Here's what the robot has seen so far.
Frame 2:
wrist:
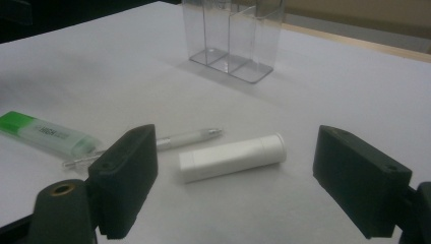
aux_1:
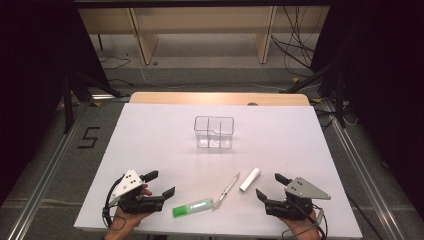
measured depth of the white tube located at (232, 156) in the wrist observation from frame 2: 0.180 m
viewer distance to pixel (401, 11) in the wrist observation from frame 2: 1.275 m
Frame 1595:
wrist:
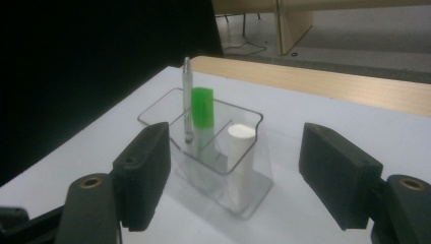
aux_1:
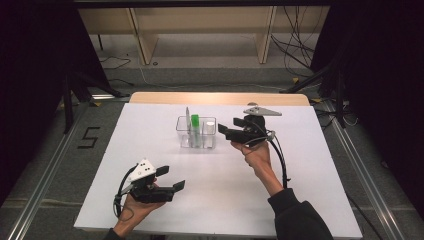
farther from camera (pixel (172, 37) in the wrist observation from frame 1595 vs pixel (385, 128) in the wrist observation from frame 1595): pixel (172, 37) in the wrist observation from frame 1595
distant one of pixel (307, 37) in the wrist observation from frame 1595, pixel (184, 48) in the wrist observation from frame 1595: pixel (307, 37) in the wrist observation from frame 1595
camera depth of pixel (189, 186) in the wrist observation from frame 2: 0.185 m
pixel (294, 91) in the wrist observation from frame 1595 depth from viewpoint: 0.359 m
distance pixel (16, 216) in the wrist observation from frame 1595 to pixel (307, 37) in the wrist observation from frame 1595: 2.118 m
